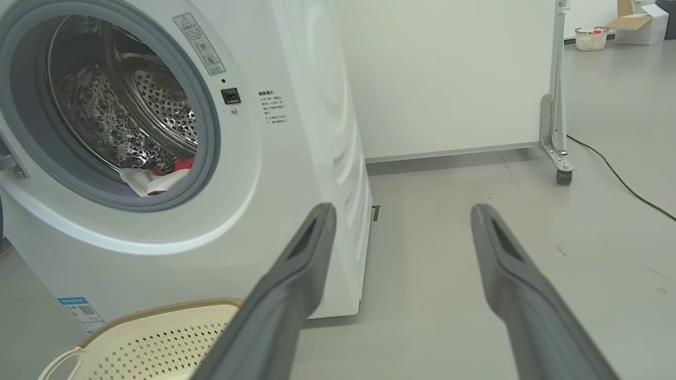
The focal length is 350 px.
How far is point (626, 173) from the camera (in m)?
1.010
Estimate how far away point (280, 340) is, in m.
0.068
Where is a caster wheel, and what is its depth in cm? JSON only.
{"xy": [563, 176], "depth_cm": 97.8}
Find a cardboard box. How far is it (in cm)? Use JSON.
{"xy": [638, 28], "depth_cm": 267.7}
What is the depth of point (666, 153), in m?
1.073
